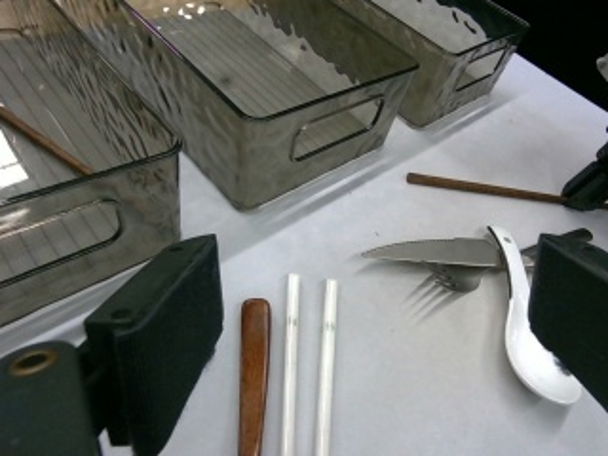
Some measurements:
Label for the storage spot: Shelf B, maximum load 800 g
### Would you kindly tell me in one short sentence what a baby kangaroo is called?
A baby kangaroo is called a joey.

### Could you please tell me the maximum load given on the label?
800 g

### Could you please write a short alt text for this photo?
A gripper hovers over assorted utensils on a pale surface beside see-through bins.

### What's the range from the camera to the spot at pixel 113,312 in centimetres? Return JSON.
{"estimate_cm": 7}

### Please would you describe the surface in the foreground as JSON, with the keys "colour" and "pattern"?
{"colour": "white or pale grey", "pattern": "plain"}

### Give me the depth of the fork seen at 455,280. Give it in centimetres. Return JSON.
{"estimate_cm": 27}

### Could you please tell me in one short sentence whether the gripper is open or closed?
The gripper is open, with a wide gap between its dark fingers.

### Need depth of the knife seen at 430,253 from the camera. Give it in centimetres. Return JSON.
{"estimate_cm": 27}

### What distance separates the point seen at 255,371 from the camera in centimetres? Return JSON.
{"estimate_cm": 21}

